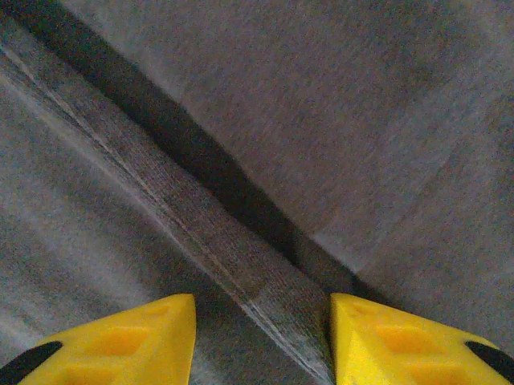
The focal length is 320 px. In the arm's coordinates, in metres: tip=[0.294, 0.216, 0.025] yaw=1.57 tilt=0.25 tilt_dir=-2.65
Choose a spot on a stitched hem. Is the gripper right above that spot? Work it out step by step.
Stitched hem: at (201, 241)
Where the gripper would land: (261, 307)
Offset right in the image ~ -0.018 m
Offset up in the image ~ 0.021 m
Image right, in the arm's axes = (cos(yaw), sin(yaw)) = (cos(1.57), sin(1.57)) = (0.001, 1.000)
Image up, in the arm's axes = (-sin(yaw), cos(yaw)) = (-1.000, 0.001)
Move = offset right * image right + offset up * image up = -0.018 * (0.001, 1.000) + 0.021 * (-1.000, 0.001) = (-0.021, -0.018) m
New position = tip + move = (0.294, 0.216) + (-0.021, -0.018) = (0.273, 0.198) m
Length of the move = sqrt((-0.021)**2 + (-0.018)**2) = 0.028 m
Lined up (within 0.02 m)? 0.028 >= 0.02, so no
